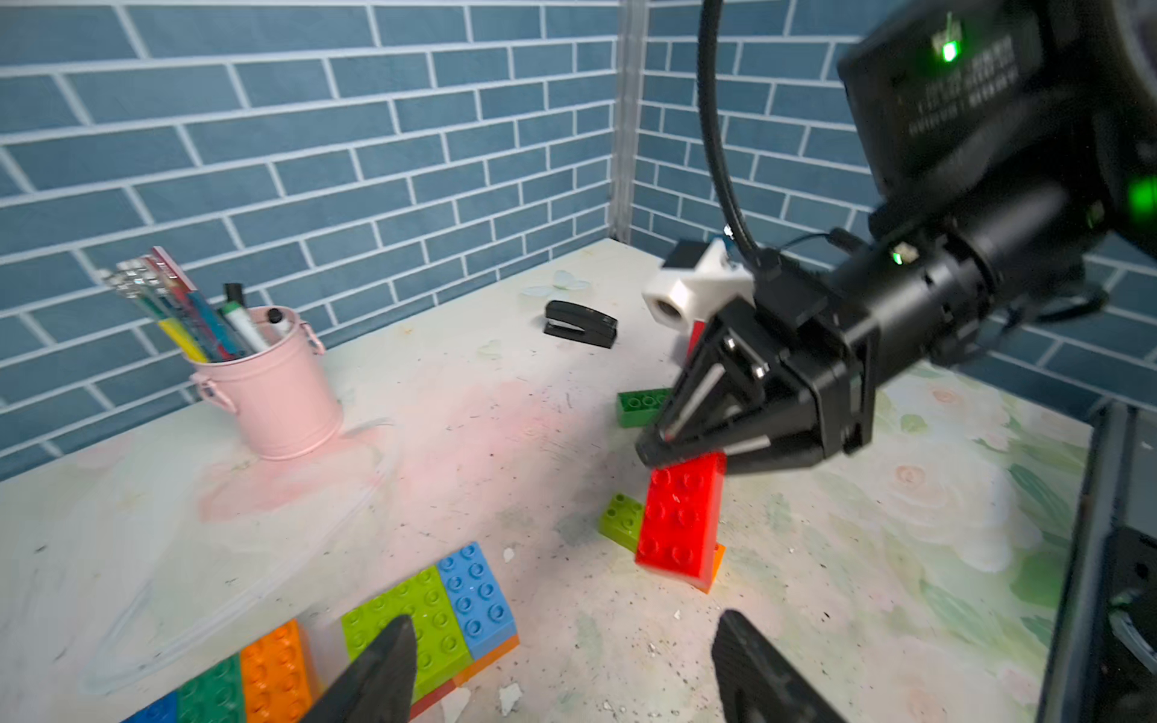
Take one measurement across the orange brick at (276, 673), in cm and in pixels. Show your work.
Actual size: about 3.6 cm
Endpoints: (242, 679), (306, 669)
Size in the image = sqrt((306 - 242)^2 + (679 - 669)^2) = 65 px
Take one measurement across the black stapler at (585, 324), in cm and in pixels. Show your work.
Actual size: about 9.7 cm
Endpoints: (545, 315), (616, 331)
Size in the image = sqrt((616 - 545)^2 + (331 - 315)^2) = 73 px
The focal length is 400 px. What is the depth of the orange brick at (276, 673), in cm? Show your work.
Depth = focal length * actual size / size in the image = 400 * 3.6 / 65 = 22.2 cm
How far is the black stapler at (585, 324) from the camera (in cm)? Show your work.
Depth = focal length * actual size / size in the image = 400 * 9.7 / 73 = 53.2 cm
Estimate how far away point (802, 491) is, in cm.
37.2
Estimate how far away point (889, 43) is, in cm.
14.6
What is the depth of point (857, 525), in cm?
34.7
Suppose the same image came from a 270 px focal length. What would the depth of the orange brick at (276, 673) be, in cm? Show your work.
Depth = focal length * actual size / size in the image = 270 * 3.6 / 65 = 15.0 cm
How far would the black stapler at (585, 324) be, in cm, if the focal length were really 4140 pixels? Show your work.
Depth = focal length * actual size / size in the image = 4140 * 9.7 / 73 = 550.1 cm
